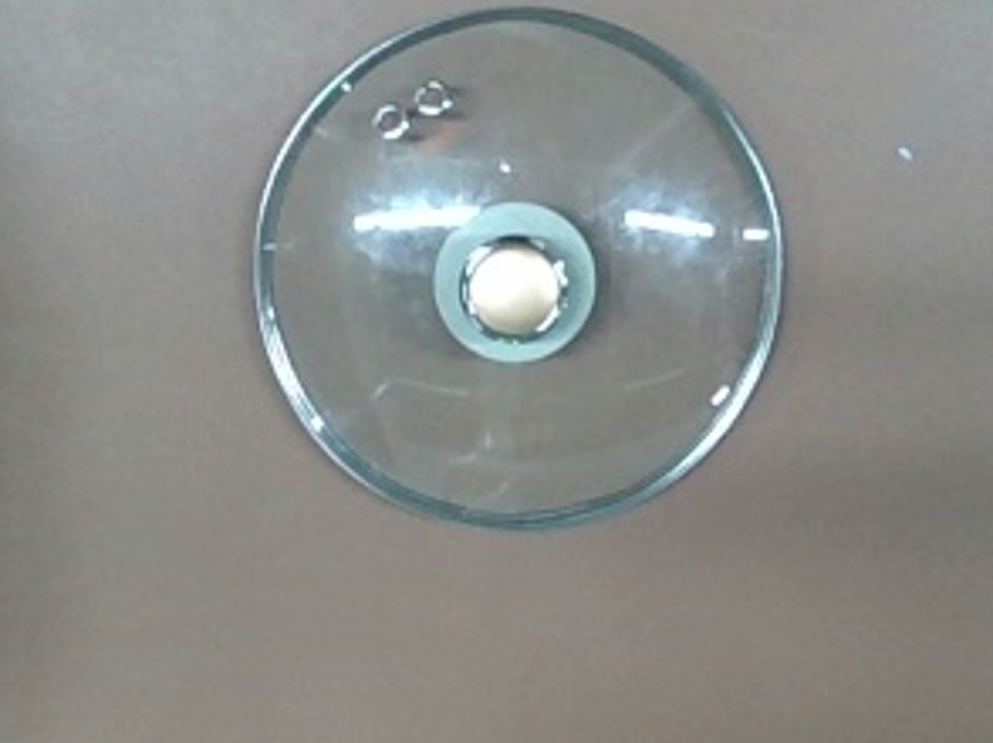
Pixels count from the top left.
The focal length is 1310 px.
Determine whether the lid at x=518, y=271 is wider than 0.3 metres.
no

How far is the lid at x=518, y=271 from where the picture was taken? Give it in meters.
0.551

